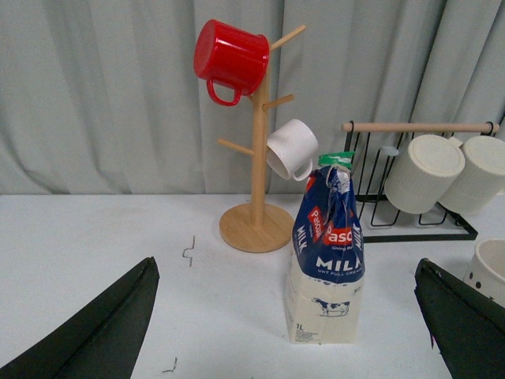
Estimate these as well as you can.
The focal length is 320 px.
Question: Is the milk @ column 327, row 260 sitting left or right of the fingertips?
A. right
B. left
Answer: A

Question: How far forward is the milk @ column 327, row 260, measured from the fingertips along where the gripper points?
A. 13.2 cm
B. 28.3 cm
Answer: A

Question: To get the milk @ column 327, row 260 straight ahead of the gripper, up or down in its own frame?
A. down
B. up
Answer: A

